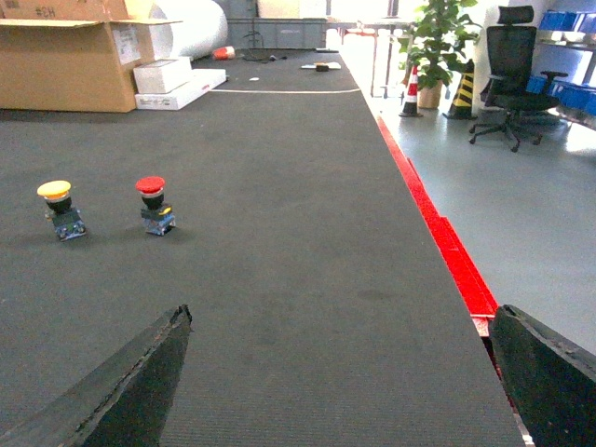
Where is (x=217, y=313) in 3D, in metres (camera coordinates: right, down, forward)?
(-0.094, 0.089, 0.406)

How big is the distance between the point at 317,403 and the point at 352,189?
44.6cm

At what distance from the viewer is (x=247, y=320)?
0.40 metres

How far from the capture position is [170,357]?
87 mm

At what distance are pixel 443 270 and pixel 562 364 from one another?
0.42 meters

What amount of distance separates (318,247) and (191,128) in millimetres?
669

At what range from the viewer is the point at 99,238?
531mm

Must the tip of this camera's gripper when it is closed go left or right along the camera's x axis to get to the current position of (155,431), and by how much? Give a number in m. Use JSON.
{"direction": "left", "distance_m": 0.042}

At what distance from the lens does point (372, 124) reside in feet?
3.48

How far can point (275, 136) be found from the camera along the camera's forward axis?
968 millimetres

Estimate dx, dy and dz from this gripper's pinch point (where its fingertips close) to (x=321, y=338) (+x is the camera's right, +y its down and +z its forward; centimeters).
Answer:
(0.9, 8.5, 27.6)

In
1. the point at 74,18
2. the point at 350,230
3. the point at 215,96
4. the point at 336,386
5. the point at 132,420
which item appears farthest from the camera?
the point at 215,96

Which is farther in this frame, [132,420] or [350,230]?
[350,230]

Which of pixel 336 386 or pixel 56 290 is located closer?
pixel 336 386

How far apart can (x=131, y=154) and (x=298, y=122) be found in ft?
1.50

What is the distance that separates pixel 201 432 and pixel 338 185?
1.642 ft

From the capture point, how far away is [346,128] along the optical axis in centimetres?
102.6

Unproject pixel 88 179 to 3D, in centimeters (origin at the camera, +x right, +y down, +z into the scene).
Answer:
(-41.7, -10.2, 72.3)

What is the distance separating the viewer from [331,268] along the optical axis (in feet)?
1.57

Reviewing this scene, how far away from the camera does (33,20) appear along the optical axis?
1.01 meters

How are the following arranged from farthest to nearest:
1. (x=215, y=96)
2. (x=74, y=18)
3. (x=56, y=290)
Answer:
(x=215, y=96)
(x=74, y=18)
(x=56, y=290)

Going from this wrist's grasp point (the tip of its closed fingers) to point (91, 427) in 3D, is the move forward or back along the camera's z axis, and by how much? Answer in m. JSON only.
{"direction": "back", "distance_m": 0.040}

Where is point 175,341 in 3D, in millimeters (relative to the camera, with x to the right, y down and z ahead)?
(-31, 26, 90)

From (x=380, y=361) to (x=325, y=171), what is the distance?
0.48m

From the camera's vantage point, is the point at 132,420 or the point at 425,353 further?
the point at 425,353

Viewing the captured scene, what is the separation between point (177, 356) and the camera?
92mm

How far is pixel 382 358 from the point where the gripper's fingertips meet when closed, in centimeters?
28.2
